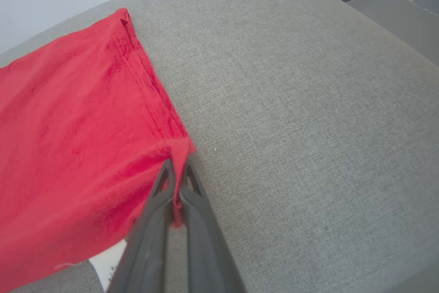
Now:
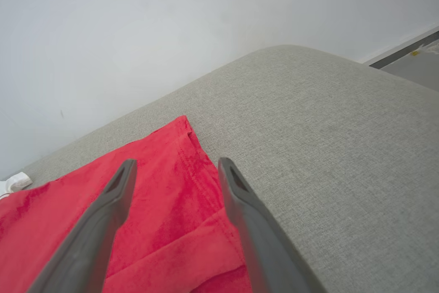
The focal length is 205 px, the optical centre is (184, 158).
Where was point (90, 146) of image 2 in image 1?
[36, 41]
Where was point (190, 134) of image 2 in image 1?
[126, 23]
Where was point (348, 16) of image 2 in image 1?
out of view
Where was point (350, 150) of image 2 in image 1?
[251, 38]
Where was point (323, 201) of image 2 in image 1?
[217, 72]
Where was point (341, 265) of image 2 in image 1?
[216, 110]
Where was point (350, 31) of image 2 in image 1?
out of view
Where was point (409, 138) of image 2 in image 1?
[299, 31]
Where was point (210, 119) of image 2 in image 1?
[149, 14]
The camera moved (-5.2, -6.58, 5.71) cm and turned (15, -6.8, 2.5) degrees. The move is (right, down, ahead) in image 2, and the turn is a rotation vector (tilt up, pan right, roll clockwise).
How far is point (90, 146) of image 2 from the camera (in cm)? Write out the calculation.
Same point in image 1: (36, 41)
Lens distortion: too large to triangulate
Depth by eye ≈ 32.8 cm
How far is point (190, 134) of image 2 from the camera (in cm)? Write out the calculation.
Same point in image 1: (126, 23)
Lens distortion: small
Without the rotation = (126, 23) rotated by (-15, 6.8, -2.5) degrees = (153, 94)
Shift in y = 94 - 134 = -40 px
Pixels from centre = 94 - 158 = -64 px
Depth = (focal length × move down - pixels from centre × move ahead) / shift = (205 × (-6.58) - (-64) × 5.71) / (-40) = (-1348.9 - (-365.44)) / (-40) = -983.46 / (-40) = 24.6 cm
